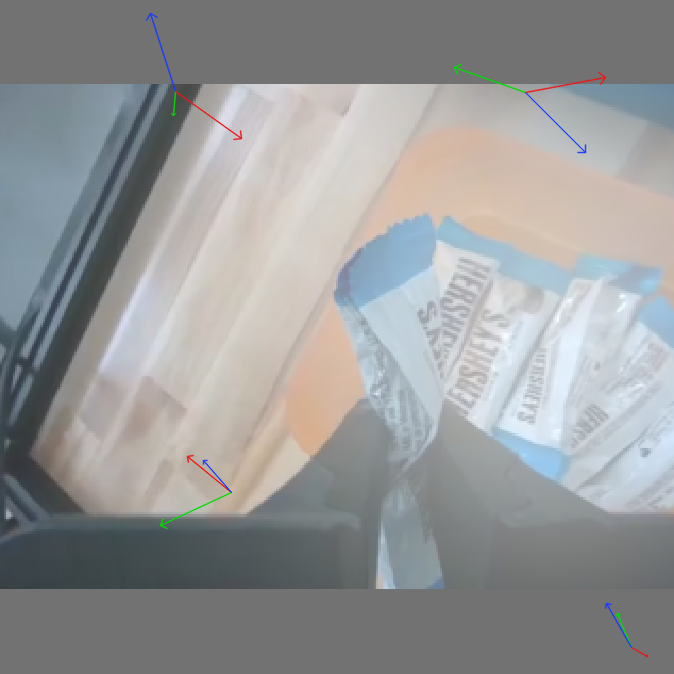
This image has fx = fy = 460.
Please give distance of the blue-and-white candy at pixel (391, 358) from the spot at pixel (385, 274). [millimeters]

Around 16 millimeters

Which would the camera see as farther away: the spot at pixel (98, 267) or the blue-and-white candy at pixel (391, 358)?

The spot at pixel (98, 267)

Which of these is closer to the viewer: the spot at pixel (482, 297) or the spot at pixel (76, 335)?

The spot at pixel (482, 297)

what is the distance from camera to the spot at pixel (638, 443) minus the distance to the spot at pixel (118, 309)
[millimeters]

Around -132 millimeters

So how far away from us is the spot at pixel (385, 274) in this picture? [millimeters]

Around 84 millimeters

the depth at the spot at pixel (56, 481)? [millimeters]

Around 310 millimeters

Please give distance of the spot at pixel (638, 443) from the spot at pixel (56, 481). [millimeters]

Around 338 millimeters

